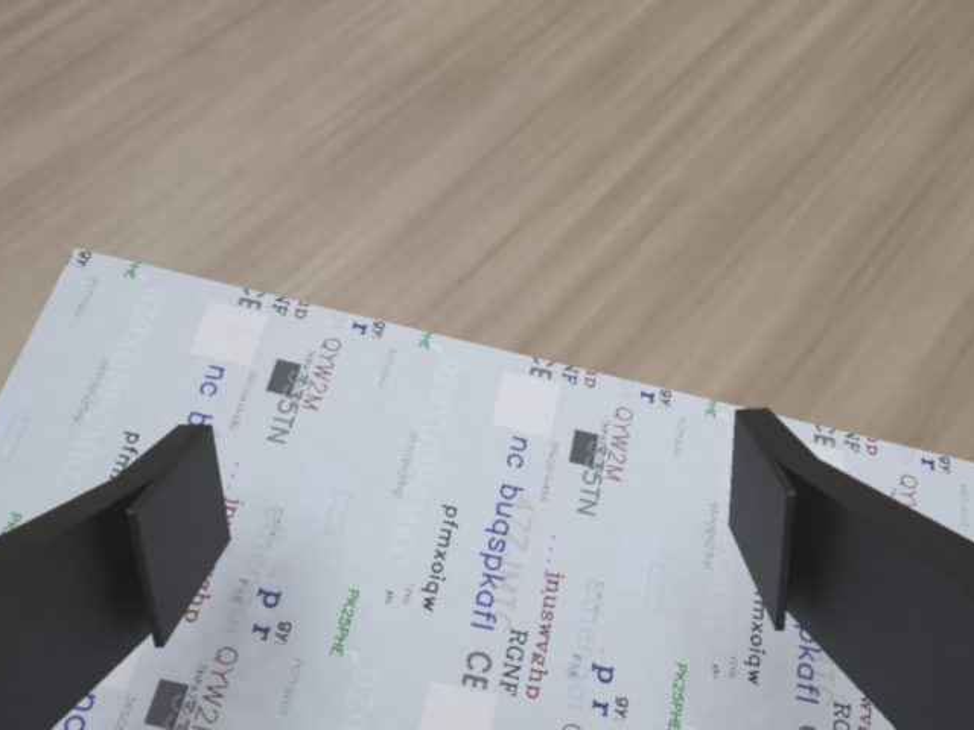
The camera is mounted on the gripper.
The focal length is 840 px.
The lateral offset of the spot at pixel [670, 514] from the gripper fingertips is 1.5 in right.
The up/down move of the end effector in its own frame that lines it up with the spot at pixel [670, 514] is 1.0 in down.
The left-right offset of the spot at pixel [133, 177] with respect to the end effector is 3.3 in left.
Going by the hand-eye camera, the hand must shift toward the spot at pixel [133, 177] up.
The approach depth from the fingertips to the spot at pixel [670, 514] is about 1.2 in.
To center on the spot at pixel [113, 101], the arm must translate left.
